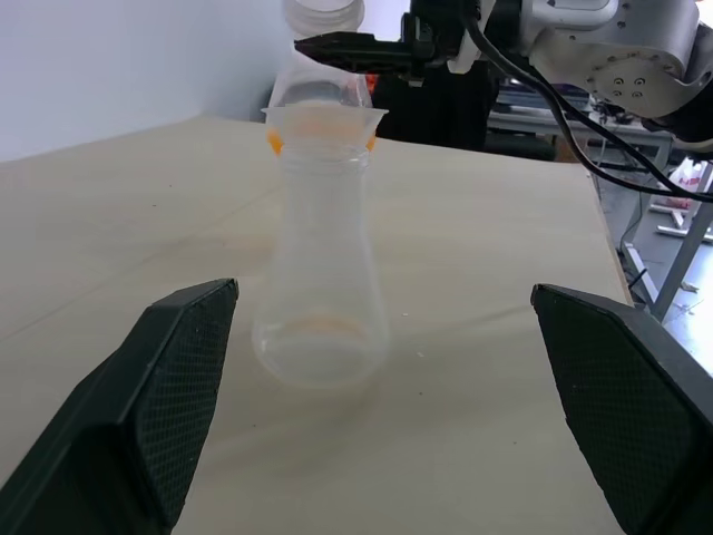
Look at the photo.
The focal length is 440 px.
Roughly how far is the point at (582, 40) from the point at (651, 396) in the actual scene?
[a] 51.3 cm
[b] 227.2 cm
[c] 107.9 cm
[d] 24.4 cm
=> d
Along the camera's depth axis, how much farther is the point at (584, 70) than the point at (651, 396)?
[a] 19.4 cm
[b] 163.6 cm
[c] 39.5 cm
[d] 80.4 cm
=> a
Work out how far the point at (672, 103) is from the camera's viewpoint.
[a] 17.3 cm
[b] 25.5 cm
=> b
